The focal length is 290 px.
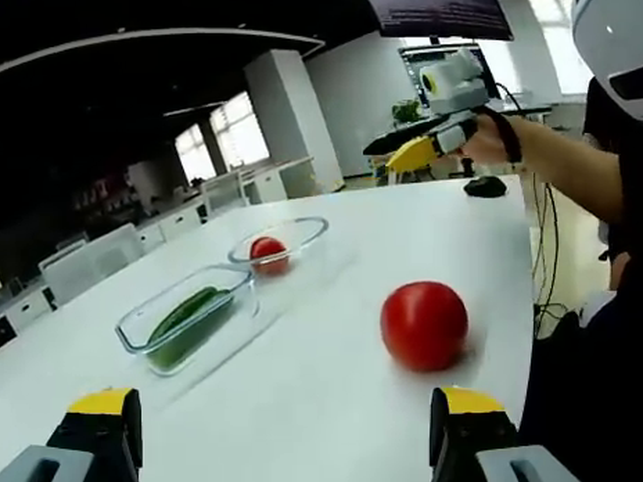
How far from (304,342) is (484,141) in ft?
1.067

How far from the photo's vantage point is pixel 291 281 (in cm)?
44.9

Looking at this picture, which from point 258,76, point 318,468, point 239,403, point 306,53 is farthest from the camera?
point 306,53

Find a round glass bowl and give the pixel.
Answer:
[280,241]

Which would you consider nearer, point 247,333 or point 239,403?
point 239,403

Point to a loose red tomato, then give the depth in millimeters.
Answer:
(424, 324), 196 millimeters

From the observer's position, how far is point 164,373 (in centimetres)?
28.9

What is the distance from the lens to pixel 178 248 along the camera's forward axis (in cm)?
94.9

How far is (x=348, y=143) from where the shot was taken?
5.019m

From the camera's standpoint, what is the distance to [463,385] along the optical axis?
188 millimetres

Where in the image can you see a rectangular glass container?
[186,316]

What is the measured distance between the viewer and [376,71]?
13.651 ft

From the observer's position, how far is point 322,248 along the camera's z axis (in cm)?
54.7

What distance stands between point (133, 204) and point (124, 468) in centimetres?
432.5

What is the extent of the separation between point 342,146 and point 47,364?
205.62 inches

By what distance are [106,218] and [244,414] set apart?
4045 millimetres

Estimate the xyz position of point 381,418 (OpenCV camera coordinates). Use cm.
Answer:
(4.9, 13.0, 18.6)

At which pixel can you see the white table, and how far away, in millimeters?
(288, 438), 188 millimeters

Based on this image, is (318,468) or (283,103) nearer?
(318,468)

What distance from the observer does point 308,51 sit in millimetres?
4350

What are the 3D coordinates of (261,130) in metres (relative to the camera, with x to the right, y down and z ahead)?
(-0.941, -1.796, 4.464)
